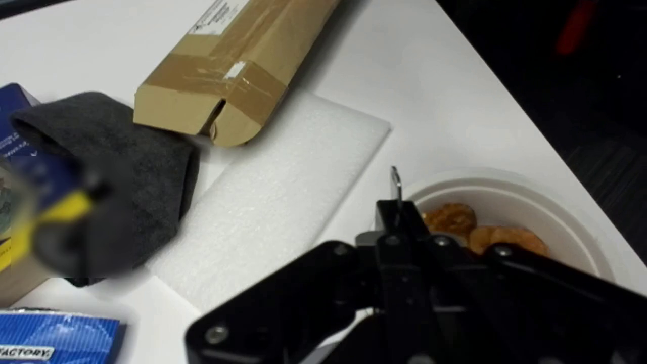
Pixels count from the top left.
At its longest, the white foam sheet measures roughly 23 centimetres.
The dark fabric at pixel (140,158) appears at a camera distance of 34 centimetres.
